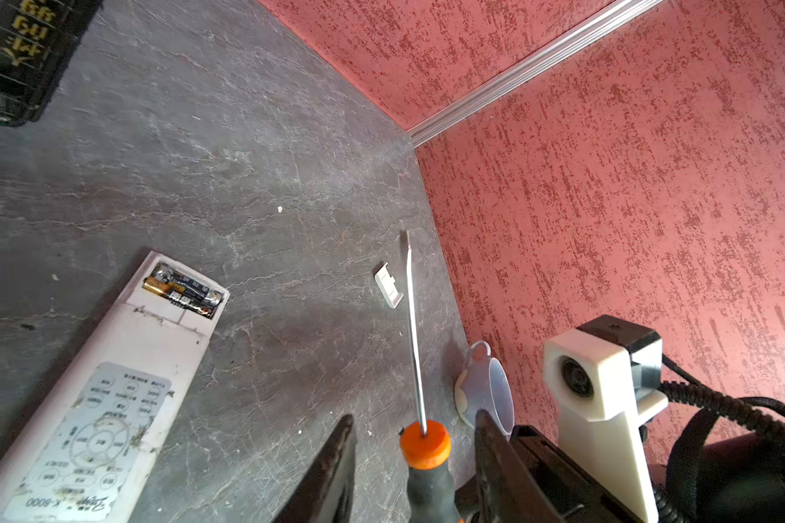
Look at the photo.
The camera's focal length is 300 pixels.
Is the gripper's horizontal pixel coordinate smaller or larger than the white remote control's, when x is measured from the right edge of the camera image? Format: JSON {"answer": "smaller"}
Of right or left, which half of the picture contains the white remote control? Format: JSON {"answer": "left"}
